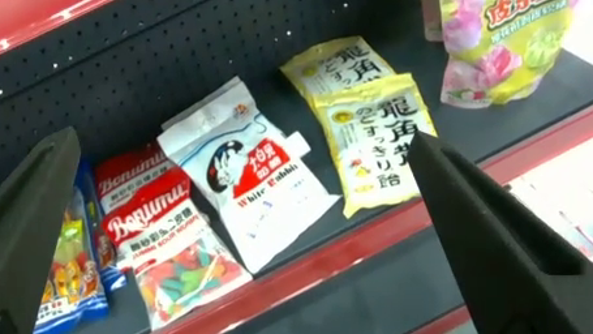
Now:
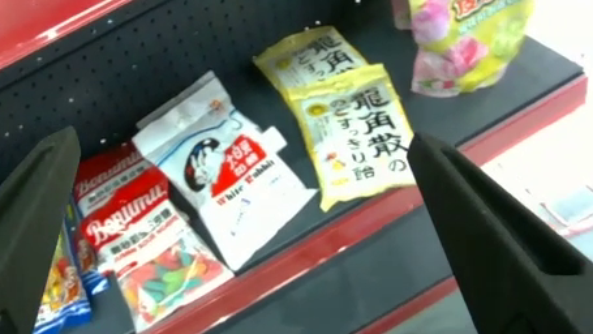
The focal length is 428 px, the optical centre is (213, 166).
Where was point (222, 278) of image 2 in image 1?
[240, 280]
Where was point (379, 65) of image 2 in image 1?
[407, 75]
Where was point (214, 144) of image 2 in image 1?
[238, 146]
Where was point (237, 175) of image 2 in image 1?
[260, 178]
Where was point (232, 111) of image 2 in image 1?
[257, 115]
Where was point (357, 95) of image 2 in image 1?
[384, 104]
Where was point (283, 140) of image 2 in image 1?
[307, 145]
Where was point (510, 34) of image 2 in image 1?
[545, 45]
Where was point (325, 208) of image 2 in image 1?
[347, 214]
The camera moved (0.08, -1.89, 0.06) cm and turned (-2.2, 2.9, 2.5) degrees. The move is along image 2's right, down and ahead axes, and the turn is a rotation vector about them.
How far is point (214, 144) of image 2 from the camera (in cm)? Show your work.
Same point in image 1: (238, 146)
Lens distortion: small
With the camera's turn undone = (238, 146) rotated by (2.2, -2.9, -2.5) degrees = (215, 129)
Shift in y = 129 − 144 = -15 px
Pixels from centre = 129 − 166 = -37 px
Depth = (focal length × move down − pixels from centre × move ahead) ÷ shift = (428 × (-1.89) − (-37) × 0.06) ÷ (-15) = (-808.92 − (-2.22)) ÷ (-15) = -806.7 ÷ (-15) = 53.8 cm
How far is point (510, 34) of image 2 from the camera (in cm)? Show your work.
Same point in image 1: (545, 45)
Lens distortion: small
With the camera's turn undone = (545, 45) rotated by (2.2, -2.9, -2.5) degrees = (510, 18)
Shift in y = 18 − 34 = -16 px
Pixels from centre = 18 − 166 = -148 px
Depth = (focal length × move down − pixels from centre × move ahead) ÷ shift = (428 × (-1.89) − (-148) × 0.06) ÷ (-16) = (-808.92 − (-8.88)) ÷ (-16) = -800.04 ÷ (-16) = 50.0 cm
